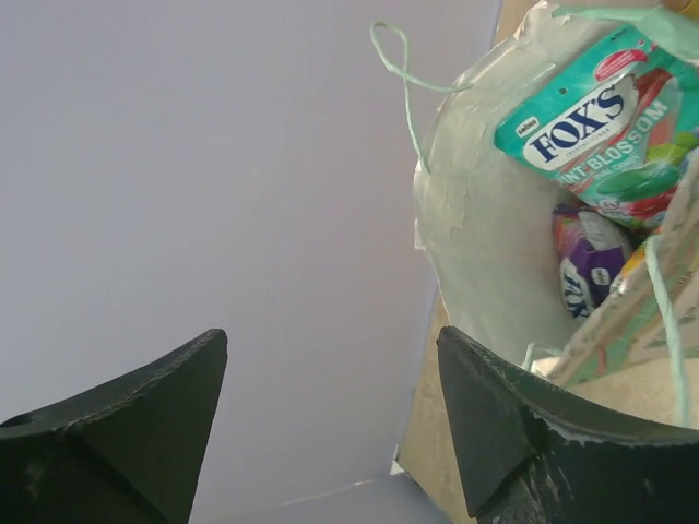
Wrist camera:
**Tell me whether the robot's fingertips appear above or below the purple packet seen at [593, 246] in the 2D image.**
below

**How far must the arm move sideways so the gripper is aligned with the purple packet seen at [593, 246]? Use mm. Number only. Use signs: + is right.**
184

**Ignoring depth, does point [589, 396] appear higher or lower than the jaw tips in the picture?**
lower

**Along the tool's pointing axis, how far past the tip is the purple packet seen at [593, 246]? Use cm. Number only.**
13.6

